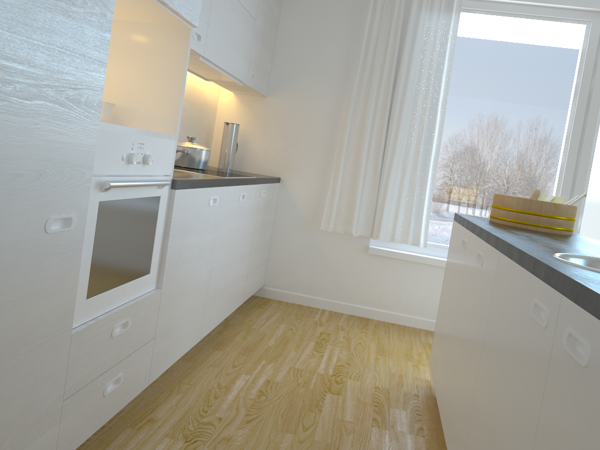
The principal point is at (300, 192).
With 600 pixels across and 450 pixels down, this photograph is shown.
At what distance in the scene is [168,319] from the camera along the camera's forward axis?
7.26ft

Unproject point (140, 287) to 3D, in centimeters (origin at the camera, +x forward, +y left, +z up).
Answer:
(194, 60, -36)

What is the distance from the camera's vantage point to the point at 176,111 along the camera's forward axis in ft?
6.67

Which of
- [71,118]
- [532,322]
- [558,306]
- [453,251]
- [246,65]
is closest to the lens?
[558,306]

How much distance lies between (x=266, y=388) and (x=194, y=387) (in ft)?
1.12

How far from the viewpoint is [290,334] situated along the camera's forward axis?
3.31m

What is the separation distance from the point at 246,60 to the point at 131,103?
142cm

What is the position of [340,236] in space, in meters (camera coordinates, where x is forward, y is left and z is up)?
(3.97, -0.31, -0.34)

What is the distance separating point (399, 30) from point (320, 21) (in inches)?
23.7

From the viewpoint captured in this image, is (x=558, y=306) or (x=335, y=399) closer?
(x=558, y=306)

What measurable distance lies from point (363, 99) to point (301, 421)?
2.38 m

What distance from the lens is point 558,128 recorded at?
3768mm

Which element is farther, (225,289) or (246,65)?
(246,65)

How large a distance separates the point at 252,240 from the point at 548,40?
2.57m

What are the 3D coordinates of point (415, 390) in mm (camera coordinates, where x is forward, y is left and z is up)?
(2729, -609, -1043)

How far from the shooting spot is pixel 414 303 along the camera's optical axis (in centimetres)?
389

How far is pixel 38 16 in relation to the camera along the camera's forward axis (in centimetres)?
116

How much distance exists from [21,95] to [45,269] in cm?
45

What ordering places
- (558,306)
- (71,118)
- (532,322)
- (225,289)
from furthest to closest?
(225,289), (71,118), (532,322), (558,306)

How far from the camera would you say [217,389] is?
239 cm

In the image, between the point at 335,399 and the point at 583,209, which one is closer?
the point at 335,399

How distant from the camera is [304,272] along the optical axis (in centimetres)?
402

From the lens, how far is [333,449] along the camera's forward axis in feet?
6.69
